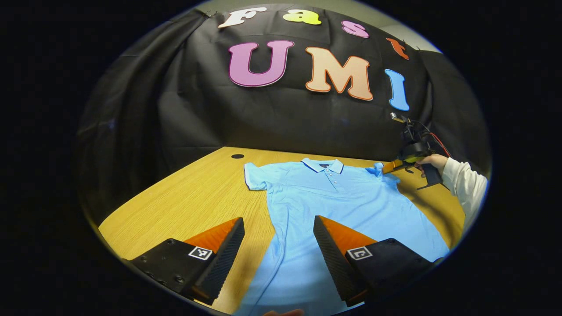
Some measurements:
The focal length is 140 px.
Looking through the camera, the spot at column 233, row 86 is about 53.1 cm away.
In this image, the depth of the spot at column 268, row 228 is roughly 21.2 cm.
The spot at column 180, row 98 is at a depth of 53.3 cm.
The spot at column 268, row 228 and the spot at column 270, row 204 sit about 6.9 cm from each other.
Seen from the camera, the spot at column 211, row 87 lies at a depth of 52.9 cm.
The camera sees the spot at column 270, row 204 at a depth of 27.5 cm.
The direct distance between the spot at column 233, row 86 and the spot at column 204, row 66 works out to 23.8 cm.
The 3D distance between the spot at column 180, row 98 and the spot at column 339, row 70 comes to 80.7 cm.
